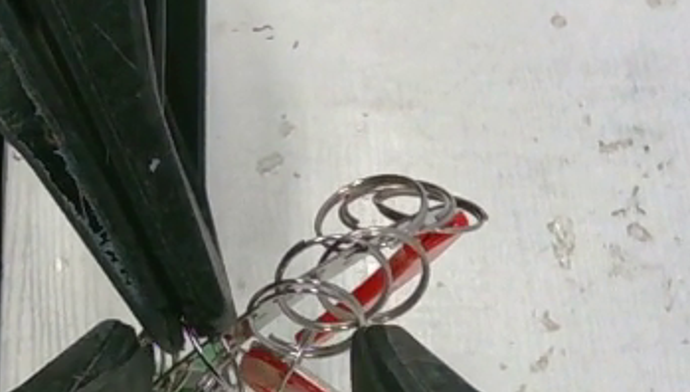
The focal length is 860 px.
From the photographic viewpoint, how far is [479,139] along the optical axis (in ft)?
1.213

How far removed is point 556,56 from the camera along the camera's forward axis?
1.270 feet

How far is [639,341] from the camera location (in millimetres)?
349

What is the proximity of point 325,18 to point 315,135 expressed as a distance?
55 mm

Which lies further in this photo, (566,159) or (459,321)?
(566,159)

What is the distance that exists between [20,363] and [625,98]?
274 mm

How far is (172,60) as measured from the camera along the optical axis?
0.166 meters

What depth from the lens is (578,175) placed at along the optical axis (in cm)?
36.9

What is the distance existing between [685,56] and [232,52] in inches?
7.82

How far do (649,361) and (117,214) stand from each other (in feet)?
0.887

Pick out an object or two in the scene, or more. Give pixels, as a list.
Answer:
- keyring [378, 244]

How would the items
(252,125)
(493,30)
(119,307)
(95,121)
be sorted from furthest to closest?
(493,30)
(252,125)
(119,307)
(95,121)

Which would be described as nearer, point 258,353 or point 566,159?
point 258,353

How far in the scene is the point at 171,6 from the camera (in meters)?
0.171

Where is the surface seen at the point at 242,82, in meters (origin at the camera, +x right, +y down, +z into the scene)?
(-0.045, -0.048, 0.366)

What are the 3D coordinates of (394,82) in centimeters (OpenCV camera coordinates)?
(2.0, -4.8, 37.4)

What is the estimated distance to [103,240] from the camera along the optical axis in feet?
0.438

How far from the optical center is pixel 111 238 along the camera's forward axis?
0.436ft
